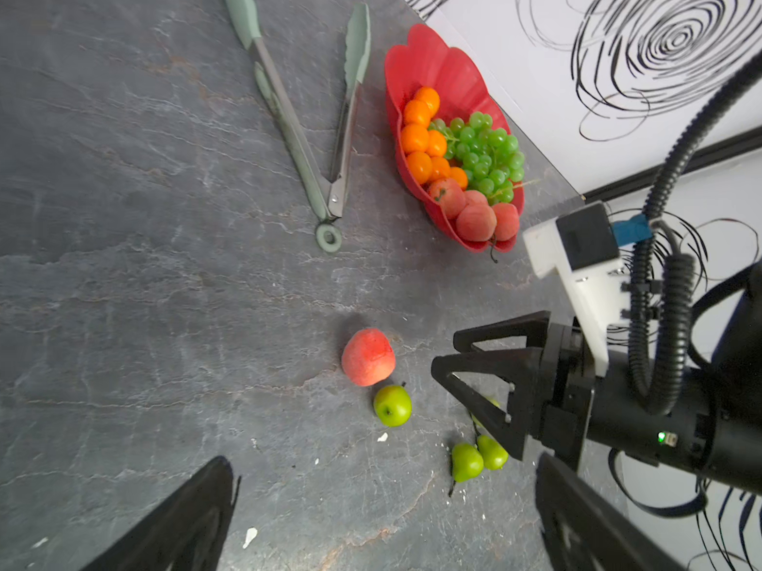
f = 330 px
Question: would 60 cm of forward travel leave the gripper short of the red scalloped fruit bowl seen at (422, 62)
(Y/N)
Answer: N

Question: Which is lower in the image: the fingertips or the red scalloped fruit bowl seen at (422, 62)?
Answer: the fingertips

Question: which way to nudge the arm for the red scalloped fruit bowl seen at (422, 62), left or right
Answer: right

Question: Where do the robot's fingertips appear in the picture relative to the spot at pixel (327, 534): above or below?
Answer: above

